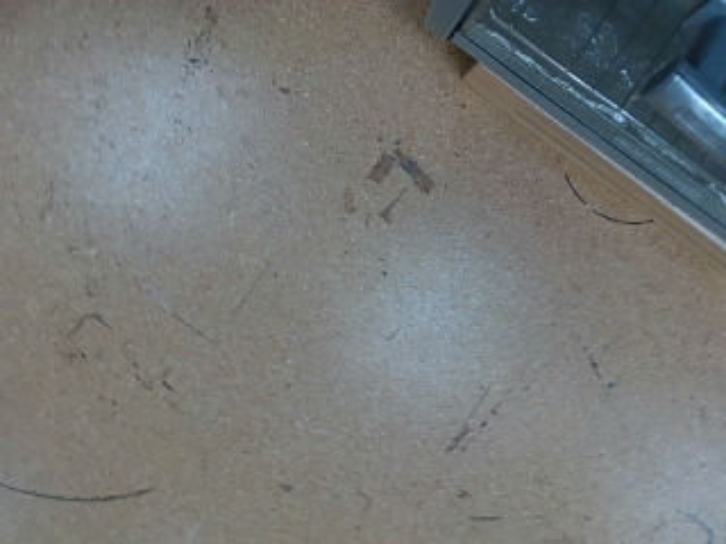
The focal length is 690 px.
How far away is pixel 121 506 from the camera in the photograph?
53.1 cm

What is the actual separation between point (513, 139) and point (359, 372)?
0.688 ft

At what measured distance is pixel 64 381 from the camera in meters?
0.52

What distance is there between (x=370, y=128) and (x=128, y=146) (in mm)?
174

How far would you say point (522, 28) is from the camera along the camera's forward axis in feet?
1.37

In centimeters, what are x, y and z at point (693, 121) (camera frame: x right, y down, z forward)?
(12.3, -5.7, 26.9)

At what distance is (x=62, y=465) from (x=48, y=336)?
0.10m

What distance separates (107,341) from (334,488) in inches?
8.03

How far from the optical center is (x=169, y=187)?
1.654ft

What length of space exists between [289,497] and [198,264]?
0.631 feet

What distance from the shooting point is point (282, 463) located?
0.53 metres

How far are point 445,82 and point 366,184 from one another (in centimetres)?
9.4

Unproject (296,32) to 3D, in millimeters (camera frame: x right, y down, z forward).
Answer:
(-55, -168, 496)

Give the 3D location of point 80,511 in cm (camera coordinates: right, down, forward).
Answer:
(-22.2, 18.4, 53.0)

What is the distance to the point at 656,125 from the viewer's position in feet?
1.41

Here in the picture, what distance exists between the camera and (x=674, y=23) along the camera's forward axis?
1.396 feet

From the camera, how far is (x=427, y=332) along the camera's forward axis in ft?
1.73

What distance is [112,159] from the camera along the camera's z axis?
1.640ft
